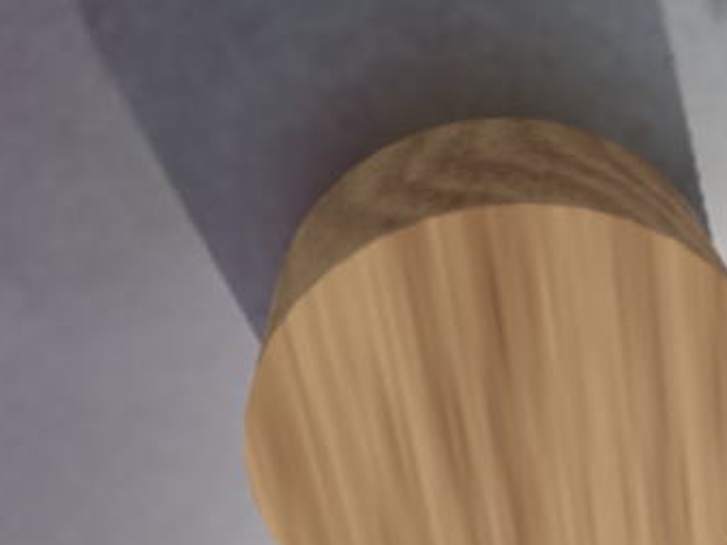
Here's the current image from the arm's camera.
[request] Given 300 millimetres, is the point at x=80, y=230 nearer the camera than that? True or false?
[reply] true
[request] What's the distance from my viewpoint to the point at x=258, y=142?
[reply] 121 millimetres
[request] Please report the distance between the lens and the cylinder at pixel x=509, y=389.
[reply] 105 millimetres
